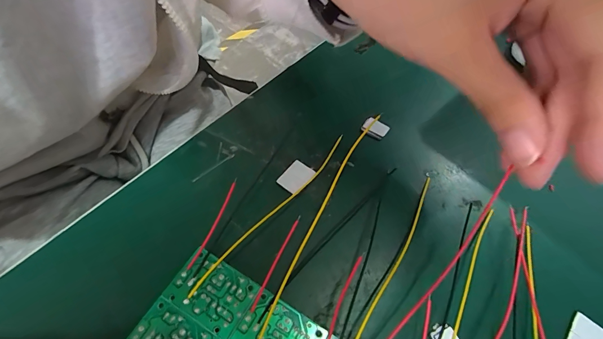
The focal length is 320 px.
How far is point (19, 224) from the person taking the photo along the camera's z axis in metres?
0.234

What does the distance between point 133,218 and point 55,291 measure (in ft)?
0.150

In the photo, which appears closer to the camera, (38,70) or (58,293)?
(58,293)

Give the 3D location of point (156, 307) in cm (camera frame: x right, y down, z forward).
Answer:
(-6.2, 5.9, 13.7)

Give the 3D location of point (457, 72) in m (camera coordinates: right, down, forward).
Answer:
(0.061, -0.038, 0.126)

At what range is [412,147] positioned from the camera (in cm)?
20.6

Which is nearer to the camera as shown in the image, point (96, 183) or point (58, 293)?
point (58, 293)

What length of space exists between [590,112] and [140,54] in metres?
0.245

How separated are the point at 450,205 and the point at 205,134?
15.4 centimetres

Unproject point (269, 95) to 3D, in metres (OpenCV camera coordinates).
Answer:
(-0.023, -0.052, 0.223)

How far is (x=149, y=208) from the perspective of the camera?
0.563ft

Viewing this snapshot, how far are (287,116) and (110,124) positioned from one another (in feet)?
0.631

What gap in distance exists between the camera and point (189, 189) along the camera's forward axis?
18.2 cm

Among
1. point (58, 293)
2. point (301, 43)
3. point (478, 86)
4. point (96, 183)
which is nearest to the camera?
point (478, 86)

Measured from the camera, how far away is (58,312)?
0.145 m

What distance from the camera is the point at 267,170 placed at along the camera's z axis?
0.191 meters

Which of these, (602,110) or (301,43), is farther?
(301,43)

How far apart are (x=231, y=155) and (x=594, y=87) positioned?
0.544 feet

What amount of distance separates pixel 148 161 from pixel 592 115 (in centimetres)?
31.7

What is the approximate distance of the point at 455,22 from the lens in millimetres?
118

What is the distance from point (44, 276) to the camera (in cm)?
15.6

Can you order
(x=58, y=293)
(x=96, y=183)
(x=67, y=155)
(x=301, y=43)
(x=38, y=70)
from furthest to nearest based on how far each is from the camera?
(x=301, y=43), (x=96, y=183), (x=67, y=155), (x=38, y=70), (x=58, y=293)

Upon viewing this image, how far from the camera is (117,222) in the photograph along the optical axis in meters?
0.167
